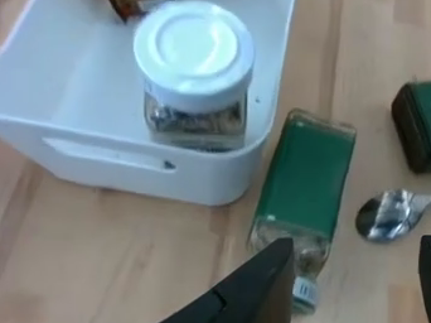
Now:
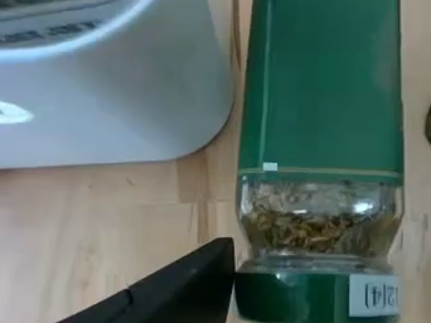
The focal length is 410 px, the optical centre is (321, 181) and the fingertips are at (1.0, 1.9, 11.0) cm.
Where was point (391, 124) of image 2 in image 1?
[333, 212]
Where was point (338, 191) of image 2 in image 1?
[300, 238]
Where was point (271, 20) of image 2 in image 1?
[288, 149]
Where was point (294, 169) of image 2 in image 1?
[282, 221]
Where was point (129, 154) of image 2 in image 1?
[192, 198]
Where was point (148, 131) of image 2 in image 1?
[214, 190]
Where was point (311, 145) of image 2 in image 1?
[293, 212]
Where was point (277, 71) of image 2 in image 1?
[285, 174]
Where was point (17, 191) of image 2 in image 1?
[112, 203]
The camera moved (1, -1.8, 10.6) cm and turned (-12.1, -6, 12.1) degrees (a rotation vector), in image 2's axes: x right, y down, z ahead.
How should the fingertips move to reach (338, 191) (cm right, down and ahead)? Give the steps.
In image 1: (300, 238)
Lens distortion: small
Without the rotation = (300, 238) rotated by (12.1, 6, -12.1) degrees = (346, 150)
Disparity in y = 150 - 191 = -41 px
Pixels from centre = 150 - 181 = -31 px
Depth = (focal length · move down - pixels from centre · move ahead) / disparity = (410 · (-1.8) - (-31) · 10.6) / (-41) = (-738 - (-328.6)) / (-41) = -409.4 / (-41) = 10.0 cm
Right of the camera = (x - centre x) · depth / focal length = (338 - 321) · 10.0 / 410 = 0.4 cm
Down from the camera = (y - centre y) · depth / focal length = (191 - 181) · 10.0 / 410 = 0.2 cm
Offset = (right, down, depth) - fingertips = (0.4, 0.2, 10.0) - (1.0, 1.9, 11.0) = (-0.6, -1.7, -1.0) cm
If I closed now, would that point be between the fingertips? no
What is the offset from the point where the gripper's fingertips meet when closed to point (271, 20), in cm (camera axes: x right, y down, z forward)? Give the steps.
In image 1: (288, 149)
Lens distortion: small
Without the rotation = (288, 149) rotated by (12.1, 6, -12.1) degrees = (315, 63)
Disparity in x = 315 - 271 = 44 px
Pixels from centre = 315 - 321 = -6 px
Depth = (focal length · move right - pixels from centre · move ahead) / disparity = (410 · 1 - (-6) · 10.6) / 44 = (410 - (-63.6)) / 44 = 473.6 / 44 = 10.8 cm
Right of the camera = (x - centre x) · depth / focal length = (271 - 321) · 10.8 / 410 = -1.3 cm
Down from the camera = (y - centre y) · depth / focal length = (20 - 181) · 10.8 / 410 = -4.2 cm
Offset = (right, down, depth) - fingertips = (-1.3, -4.2, 10.8) - (1.0, 1.9, 11.0) = (-2.3, -6.1, -0.2) cm
If I closed now, would that point be between the fingertips? no
